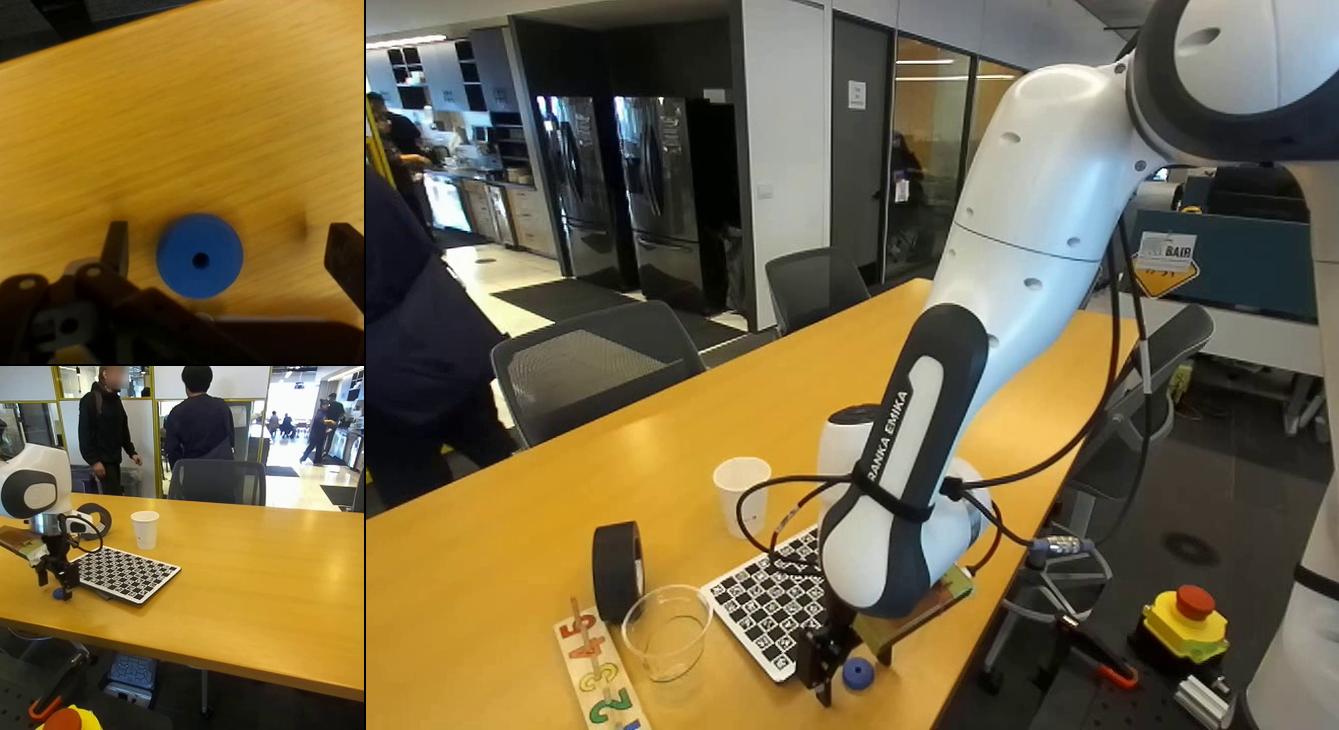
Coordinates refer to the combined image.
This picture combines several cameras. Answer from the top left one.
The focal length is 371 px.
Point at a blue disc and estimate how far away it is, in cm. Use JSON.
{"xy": [183, 253], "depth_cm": 16.1}
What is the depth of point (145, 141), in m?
0.159
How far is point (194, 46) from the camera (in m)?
0.152
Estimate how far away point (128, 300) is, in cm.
9.4
